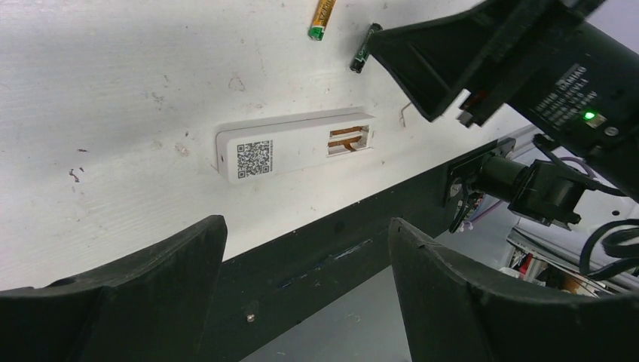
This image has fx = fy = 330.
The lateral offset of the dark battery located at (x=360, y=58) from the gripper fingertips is 0.040 m to the right.
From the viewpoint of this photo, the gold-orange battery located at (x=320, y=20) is 0.242 m away.
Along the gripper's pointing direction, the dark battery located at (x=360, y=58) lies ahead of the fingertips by 0.180 m.
